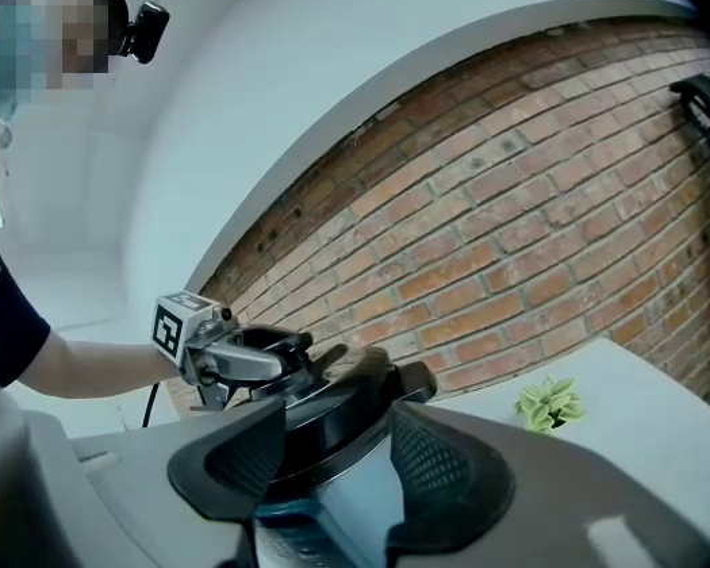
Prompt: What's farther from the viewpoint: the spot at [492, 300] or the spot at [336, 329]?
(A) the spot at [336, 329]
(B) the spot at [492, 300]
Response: (A)

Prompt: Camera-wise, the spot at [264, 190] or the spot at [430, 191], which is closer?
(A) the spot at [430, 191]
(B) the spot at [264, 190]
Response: (A)

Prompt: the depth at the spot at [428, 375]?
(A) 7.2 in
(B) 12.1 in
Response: (A)

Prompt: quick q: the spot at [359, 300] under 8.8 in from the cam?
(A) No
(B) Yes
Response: (A)

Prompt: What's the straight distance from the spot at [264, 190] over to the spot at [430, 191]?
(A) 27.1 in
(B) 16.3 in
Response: (B)

